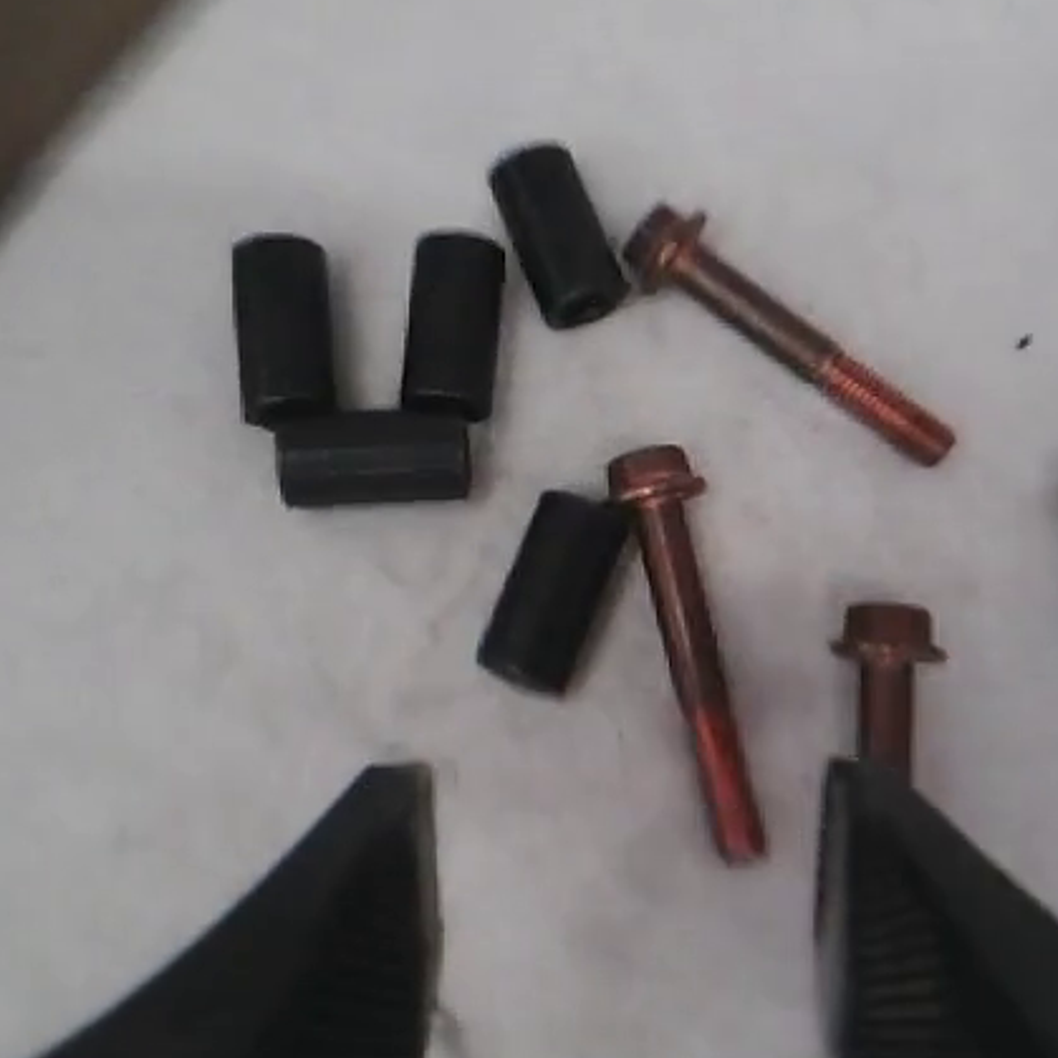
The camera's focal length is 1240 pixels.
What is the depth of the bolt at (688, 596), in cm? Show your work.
Real size ≈ 7.1 cm
Edges: (645, 448), (764, 849)
Size in the image = √((764 − 645)² + (849 − 448)²) = 418 px
Depth = focal length × real size ÷ size in the image = 1240 × 7.1 ÷ 418 = 21.1 cm
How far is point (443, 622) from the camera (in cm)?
22.1
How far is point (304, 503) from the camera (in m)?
0.21
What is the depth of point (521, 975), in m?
0.21
